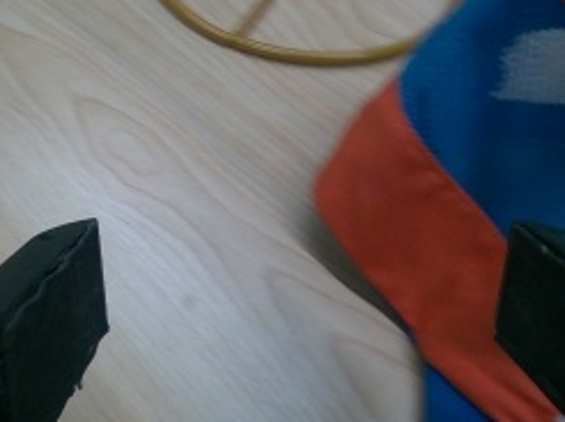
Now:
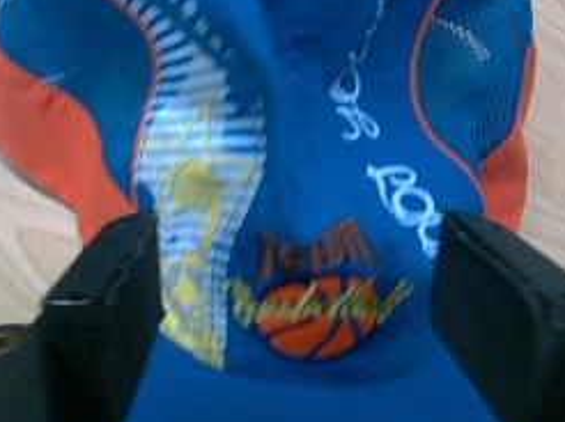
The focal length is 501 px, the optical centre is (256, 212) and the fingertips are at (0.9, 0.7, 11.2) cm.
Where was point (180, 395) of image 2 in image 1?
out of view
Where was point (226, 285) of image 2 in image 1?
out of view
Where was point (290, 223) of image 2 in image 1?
out of view
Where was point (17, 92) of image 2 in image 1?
[401, 172]
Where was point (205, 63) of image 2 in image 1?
out of view
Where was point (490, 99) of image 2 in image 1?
out of view
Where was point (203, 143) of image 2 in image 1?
out of view
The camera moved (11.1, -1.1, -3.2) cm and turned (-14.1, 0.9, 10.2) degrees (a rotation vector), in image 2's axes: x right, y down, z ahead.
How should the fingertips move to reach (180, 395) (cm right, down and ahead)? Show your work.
Same point in image 1: out of view, so can't triangulate
Estimated depth ≈ 13.2 cm
Right of the camera = (x − centre x) × depth ÷ focal length = (180 − 256) × 13.2 ÷ 501 = -2.0 cm
Down from the camera = (y − centre y) × depth ÷ focal length = (395 − 212) × 13.2 ÷ 501 = 4.8 cm
From the fingertips = (right, down, depth) − fingertips = (-2.0, 4.8, 13.2) − (0.9, 0.7, 11.2) = (-2.9, 4.1, 2.0) cm
Is that point where the fingertips would close? no
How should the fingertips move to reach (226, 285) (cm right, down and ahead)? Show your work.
Same point in image 1: out of view, so can't triangulate
Estimated depth ≈ 12.3 cm
Right of the camera = (x − centre x) × depth ÷ focal length = (226 − 256) × 12.3 ÷ 501 = -0.7 cm
Down from the camera = (y − centre y) × depth ÷ focal length = (285 − 212) × 12.3 ÷ 501 = 1.8 cm
From the fingertips = (right, down, depth) − fingertips = (-0.7, 1.8, 12.3) − (0.9, 0.7, 11.2) = (-1.6, 1.1, 1.1) cm
Is that point where the fingertips would close? maybe
